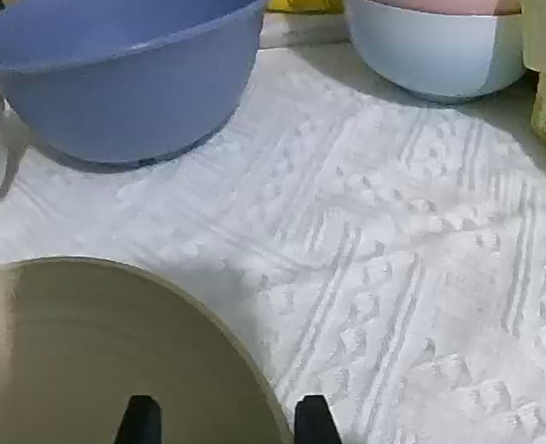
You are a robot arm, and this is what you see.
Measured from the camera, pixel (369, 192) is 24.0 cm away.
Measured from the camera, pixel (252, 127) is 29.1 cm away.
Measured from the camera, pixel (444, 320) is 18.4 cm away.
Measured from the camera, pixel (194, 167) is 26.8 cm away.
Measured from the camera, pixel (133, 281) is 13.6 cm away.
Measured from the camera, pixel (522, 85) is 30.0 cm away.
